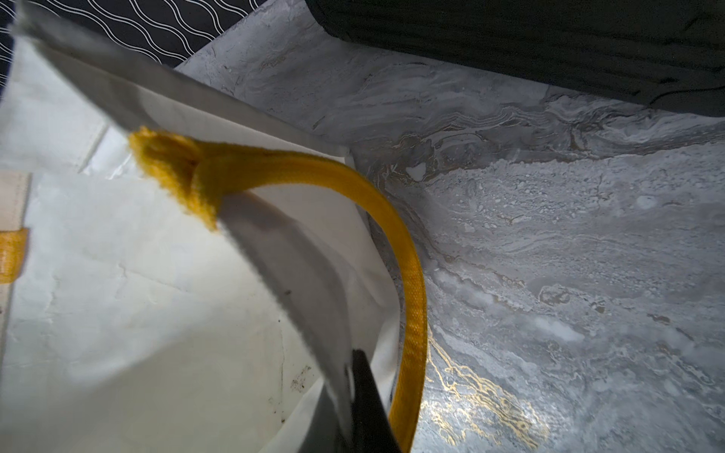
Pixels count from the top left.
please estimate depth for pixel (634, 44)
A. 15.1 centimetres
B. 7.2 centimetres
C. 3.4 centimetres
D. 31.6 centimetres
A
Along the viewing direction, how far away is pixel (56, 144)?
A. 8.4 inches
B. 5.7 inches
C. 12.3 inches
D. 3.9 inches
B
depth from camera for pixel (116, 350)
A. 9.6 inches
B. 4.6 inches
A
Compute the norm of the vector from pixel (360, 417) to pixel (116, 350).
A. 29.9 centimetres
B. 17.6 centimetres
A
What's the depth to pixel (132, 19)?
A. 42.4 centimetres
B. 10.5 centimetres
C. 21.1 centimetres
A
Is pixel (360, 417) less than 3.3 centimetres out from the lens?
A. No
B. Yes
A
